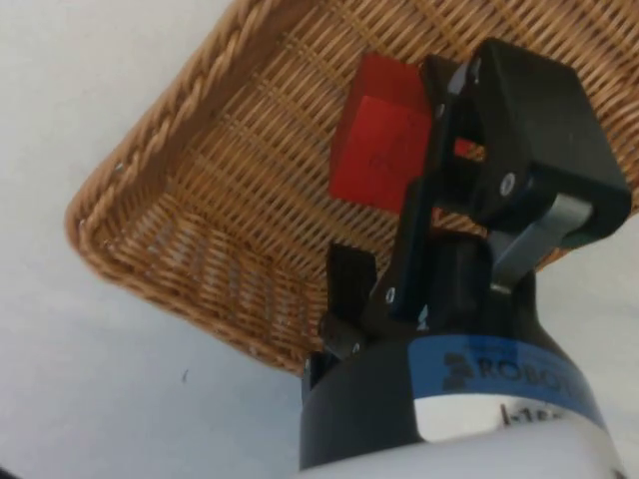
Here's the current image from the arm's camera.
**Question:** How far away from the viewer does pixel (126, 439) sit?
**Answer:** Maybe 517 mm.

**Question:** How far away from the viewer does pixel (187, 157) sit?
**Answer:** Maybe 320 mm.

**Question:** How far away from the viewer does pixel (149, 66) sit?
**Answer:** Maybe 306 mm.

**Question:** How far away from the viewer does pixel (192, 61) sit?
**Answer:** Maybe 236 mm.

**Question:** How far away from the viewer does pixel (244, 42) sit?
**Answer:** Maybe 230 mm.

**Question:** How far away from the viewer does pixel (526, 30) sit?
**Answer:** Maybe 279 mm.

